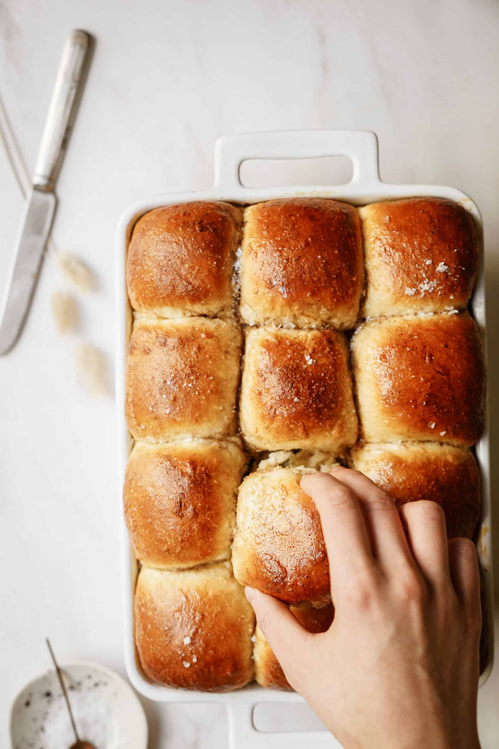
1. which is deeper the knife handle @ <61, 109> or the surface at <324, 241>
It's the knife handle @ <61, 109>.
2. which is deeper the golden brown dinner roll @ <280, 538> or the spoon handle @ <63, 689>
It's the spoon handle.
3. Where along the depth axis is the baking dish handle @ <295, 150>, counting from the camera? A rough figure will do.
Somewhere near 55 centimetres.
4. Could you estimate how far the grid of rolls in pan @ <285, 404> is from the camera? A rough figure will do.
Approximately 52 centimetres.
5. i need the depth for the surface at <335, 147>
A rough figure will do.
Around 55 centimetres.
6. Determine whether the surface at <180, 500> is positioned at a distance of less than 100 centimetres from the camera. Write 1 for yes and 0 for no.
1
